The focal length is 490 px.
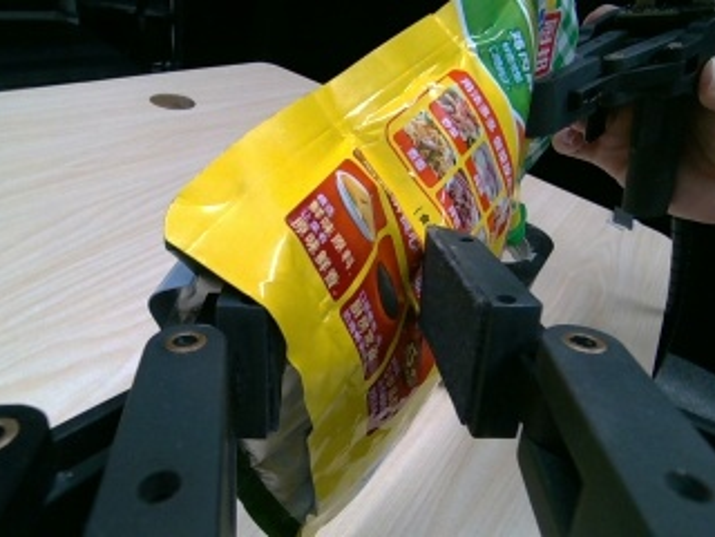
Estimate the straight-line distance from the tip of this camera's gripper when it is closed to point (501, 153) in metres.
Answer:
0.077

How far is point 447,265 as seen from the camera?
9.5 centimetres

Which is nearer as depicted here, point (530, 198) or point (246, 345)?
point (246, 345)

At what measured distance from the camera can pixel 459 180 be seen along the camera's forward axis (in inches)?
5.34

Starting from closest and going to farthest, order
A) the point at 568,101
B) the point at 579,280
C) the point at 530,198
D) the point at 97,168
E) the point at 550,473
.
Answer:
1. the point at 550,473
2. the point at 568,101
3. the point at 97,168
4. the point at 579,280
5. the point at 530,198

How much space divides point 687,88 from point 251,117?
42.9 centimetres

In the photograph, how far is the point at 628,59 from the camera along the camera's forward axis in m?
0.212

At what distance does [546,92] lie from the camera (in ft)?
0.664

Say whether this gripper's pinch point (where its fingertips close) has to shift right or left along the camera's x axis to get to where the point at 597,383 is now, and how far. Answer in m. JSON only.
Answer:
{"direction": "right", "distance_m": 0.030}

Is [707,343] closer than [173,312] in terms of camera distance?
No

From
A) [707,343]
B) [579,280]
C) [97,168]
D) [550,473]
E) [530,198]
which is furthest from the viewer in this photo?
[707,343]

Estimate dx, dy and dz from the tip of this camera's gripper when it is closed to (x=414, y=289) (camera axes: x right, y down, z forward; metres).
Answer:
(0.011, 0.003, 0.004)

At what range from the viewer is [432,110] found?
13.0 cm

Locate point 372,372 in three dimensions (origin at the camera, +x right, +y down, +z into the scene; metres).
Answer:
(0.003, 0.022, 0.104)

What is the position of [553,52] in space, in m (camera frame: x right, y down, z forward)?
(0.080, -0.088, 0.204)

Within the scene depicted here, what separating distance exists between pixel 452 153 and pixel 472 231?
24 millimetres

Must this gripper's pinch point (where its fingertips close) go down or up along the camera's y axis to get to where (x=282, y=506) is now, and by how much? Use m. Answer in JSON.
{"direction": "down", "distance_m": 0.049}

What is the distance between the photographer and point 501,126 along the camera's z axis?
0.160 metres

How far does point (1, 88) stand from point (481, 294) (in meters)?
1.243

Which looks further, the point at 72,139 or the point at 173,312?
the point at 72,139

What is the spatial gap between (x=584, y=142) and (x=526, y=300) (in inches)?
9.46

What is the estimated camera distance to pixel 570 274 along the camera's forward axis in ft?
1.411

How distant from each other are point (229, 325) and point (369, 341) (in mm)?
32

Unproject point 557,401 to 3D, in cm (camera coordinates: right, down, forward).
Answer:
(2.7, 1.8, 6.9)

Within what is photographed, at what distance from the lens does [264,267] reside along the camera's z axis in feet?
0.275

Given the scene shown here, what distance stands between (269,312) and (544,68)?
177mm

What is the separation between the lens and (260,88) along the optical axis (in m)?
0.633
